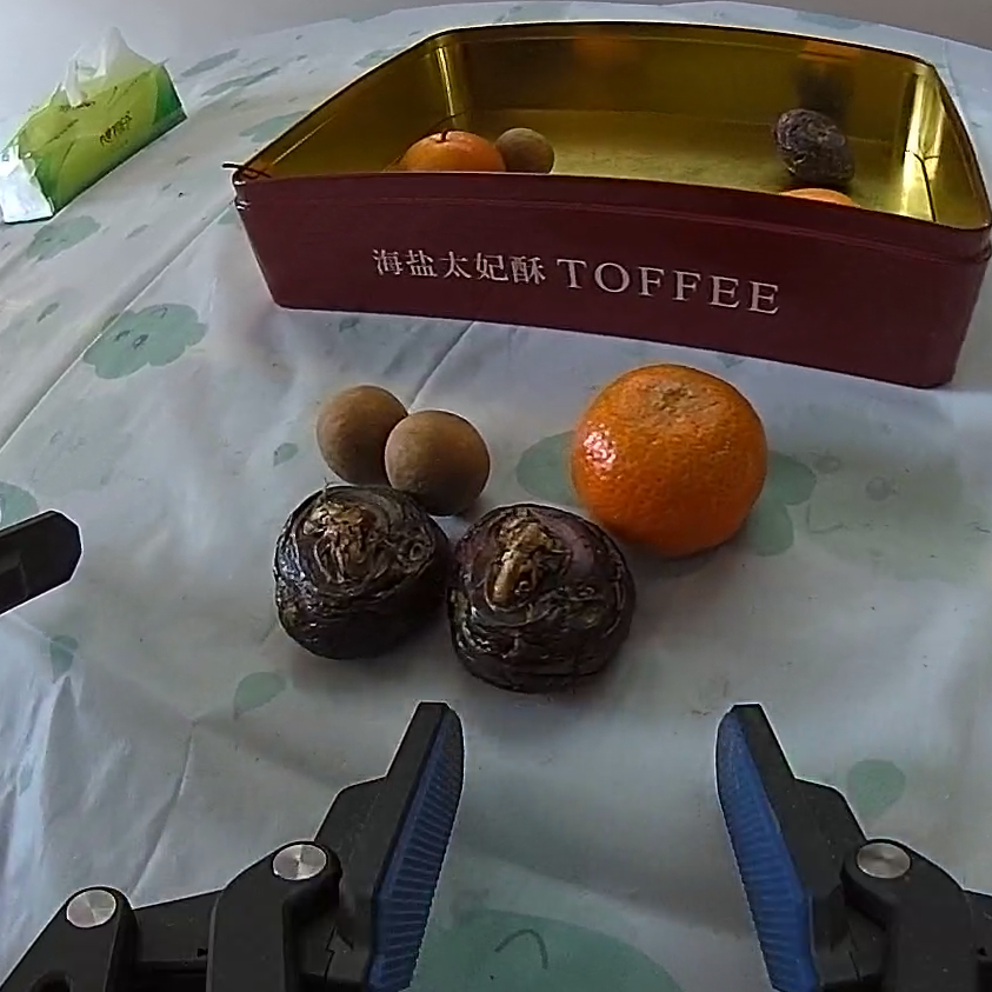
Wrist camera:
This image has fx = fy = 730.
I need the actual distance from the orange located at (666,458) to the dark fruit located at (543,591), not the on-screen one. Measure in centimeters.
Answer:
3.5 centimeters.
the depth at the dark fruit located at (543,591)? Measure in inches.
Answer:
5.2 inches.
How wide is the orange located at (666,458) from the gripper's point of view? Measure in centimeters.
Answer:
3.9 centimeters.
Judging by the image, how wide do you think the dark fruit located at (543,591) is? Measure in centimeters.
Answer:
3.5 centimeters.
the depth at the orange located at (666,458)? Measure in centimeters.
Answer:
13.9 centimeters.
